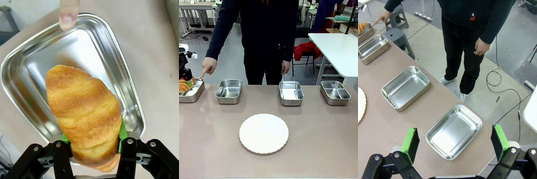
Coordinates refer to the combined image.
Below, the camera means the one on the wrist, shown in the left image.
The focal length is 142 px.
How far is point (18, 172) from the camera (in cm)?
7.7
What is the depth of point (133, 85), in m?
0.164
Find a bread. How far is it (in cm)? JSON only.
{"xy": [83, 113], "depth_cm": 10.1}
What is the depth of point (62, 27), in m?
0.118
